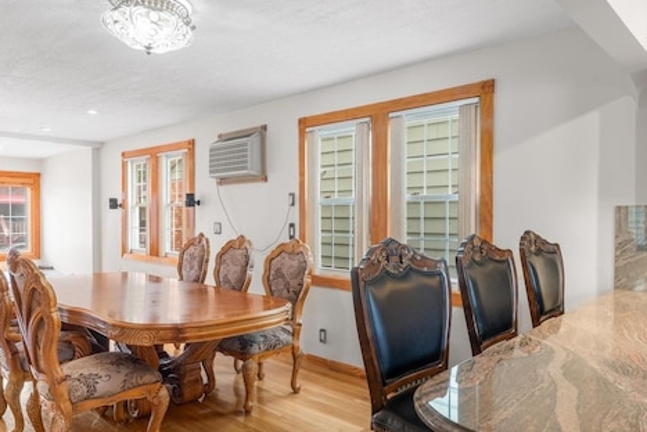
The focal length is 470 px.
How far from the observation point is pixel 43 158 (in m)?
8.75

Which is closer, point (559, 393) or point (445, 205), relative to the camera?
point (559, 393)

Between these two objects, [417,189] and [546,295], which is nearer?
[546,295]

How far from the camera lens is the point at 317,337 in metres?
4.13

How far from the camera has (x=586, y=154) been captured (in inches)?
107

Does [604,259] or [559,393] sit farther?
[604,259]

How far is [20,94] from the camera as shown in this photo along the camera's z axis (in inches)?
174

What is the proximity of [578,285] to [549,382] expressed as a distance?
6.36 feet

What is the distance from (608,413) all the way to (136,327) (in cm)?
207

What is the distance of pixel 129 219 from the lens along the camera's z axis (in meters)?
6.54

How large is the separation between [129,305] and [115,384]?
57cm

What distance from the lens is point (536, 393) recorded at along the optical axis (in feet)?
3.27

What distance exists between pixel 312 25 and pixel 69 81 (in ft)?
7.75

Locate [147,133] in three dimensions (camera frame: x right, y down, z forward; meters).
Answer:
(-2.28, -1.06, 6.18)

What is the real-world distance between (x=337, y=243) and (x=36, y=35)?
8.52 ft

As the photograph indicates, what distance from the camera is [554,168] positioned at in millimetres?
2836

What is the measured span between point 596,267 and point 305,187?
7.96 feet

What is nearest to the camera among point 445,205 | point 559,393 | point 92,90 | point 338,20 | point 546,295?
point 559,393

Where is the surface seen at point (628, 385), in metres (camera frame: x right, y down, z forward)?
(0.70, 0.39, 1.04)

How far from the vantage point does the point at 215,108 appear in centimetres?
495

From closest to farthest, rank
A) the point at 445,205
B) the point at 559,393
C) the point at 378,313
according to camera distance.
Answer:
the point at 559,393, the point at 378,313, the point at 445,205

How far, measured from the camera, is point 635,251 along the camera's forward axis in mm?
2563

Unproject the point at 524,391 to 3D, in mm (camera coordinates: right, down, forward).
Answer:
(451, 393, 1017)
